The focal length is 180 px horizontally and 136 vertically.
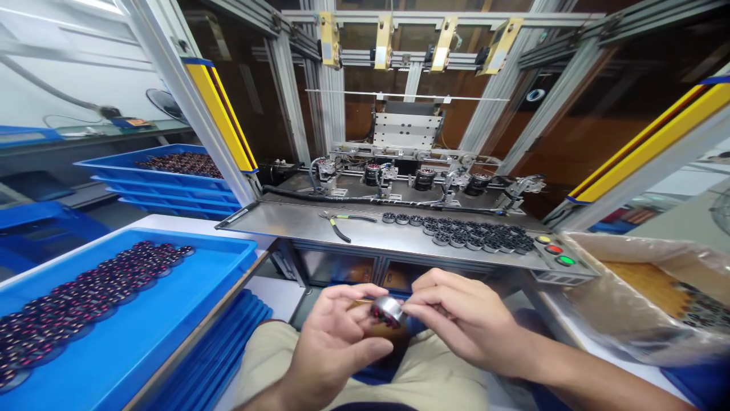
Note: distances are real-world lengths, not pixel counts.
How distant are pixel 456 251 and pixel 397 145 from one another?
1.932 feet

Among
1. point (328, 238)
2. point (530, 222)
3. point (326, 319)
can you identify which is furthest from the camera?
point (530, 222)

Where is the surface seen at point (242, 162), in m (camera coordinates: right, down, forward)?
(-0.314, -0.147, 0.445)

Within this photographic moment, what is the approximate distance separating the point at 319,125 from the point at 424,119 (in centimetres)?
76.0

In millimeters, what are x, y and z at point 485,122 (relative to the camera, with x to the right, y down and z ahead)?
(678, -647, 1030)

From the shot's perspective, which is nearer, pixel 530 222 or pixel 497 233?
pixel 497 233

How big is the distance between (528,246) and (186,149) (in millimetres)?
1455

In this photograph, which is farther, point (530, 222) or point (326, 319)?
point (530, 222)

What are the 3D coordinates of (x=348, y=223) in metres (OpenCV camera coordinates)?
(-0.053, 0.058, 0.476)

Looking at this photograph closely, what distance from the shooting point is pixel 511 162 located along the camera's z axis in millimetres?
785

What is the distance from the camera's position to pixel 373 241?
0.42 m

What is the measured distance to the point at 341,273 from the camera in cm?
111.8

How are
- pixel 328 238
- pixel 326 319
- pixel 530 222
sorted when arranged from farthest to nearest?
pixel 530 222 → pixel 328 238 → pixel 326 319

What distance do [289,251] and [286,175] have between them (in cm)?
39.1

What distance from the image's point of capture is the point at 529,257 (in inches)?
16.00

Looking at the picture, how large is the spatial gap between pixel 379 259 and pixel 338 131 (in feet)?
3.55

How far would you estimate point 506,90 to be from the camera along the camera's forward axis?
885 mm

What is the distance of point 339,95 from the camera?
1.04 m

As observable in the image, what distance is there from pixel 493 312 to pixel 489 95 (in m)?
1.31

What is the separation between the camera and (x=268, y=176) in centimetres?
69.2

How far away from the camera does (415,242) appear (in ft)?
1.36

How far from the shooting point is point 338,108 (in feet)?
3.56
